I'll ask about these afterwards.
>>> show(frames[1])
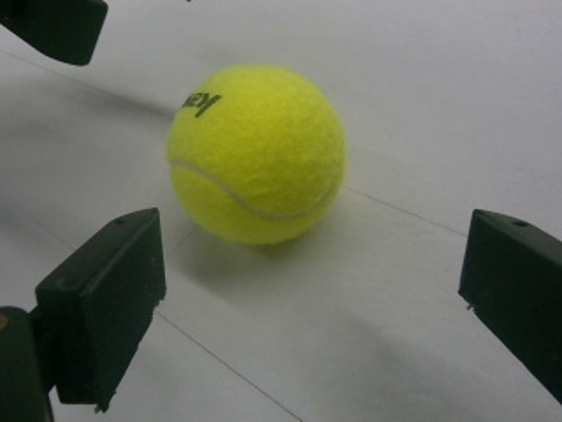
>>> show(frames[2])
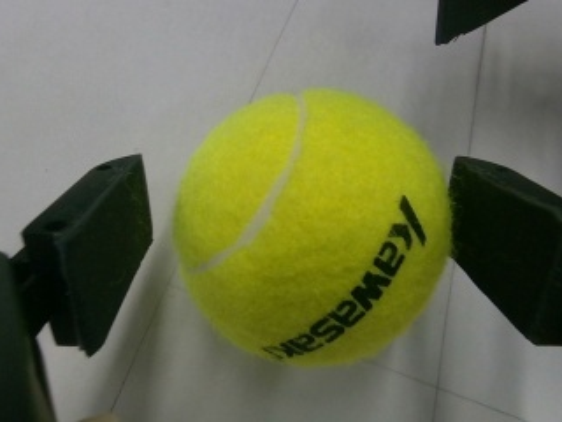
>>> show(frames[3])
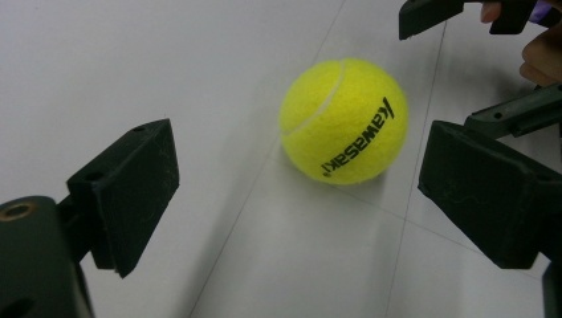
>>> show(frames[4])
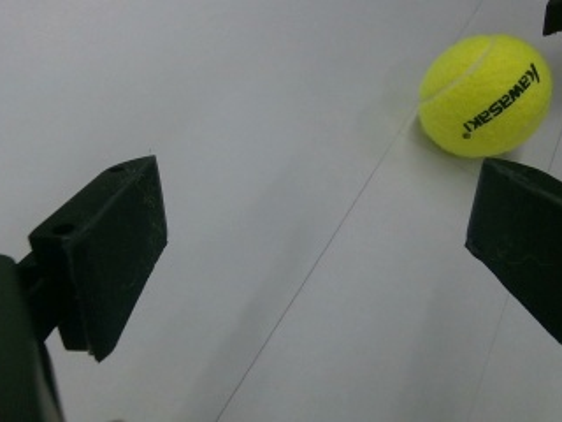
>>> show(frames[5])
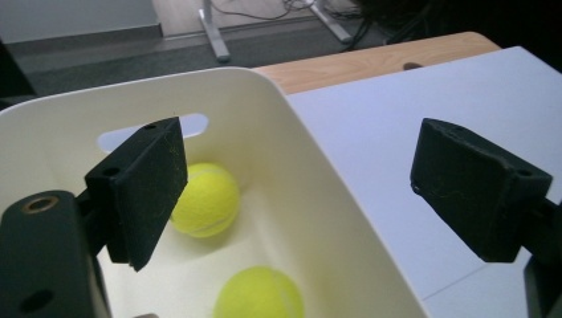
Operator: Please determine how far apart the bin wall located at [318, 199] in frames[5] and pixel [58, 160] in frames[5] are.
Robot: Estimated: 18.6 cm.
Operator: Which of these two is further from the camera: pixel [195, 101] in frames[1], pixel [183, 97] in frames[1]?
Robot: Pixel [183, 97] in frames[1] is farther.
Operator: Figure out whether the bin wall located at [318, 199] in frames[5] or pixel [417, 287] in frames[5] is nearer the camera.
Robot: Closer: the bin wall located at [318, 199] in frames[5]
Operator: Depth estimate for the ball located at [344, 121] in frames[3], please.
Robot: That's 12.5 cm.
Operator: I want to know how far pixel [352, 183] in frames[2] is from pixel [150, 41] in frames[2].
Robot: Best guess: 12.2 cm.
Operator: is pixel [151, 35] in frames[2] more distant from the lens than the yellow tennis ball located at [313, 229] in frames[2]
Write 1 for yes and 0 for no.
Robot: 1
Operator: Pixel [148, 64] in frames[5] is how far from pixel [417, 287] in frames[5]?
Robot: approx 156.0 cm
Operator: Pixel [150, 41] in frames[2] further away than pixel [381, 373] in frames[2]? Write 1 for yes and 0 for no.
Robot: 1
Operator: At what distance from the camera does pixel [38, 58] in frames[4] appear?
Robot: Around 23.8 cm.
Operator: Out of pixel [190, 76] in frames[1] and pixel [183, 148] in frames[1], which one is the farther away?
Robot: Pixel [190, 76] in frames[1] sits farther back.
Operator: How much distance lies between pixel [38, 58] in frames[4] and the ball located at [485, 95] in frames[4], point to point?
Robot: Estimated: 26.1 cm.
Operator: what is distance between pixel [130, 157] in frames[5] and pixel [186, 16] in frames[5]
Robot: They're about 202.3 cm apart.
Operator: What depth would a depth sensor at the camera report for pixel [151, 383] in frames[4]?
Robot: Looks like 15.6 cm.
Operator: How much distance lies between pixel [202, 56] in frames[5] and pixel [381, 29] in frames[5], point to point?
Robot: The distance is about 120.3 cm.
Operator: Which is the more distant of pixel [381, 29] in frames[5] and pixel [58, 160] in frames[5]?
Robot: Pixel [381, 29] in frames[5] is more distant.
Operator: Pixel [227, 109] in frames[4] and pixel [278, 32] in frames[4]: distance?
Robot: Best guess: 8.3 cm.
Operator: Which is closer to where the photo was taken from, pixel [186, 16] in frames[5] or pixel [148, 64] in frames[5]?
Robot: Pretty sure it's pixel [148, 64] in frames[5].
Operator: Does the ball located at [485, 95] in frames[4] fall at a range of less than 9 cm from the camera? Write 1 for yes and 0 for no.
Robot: 0
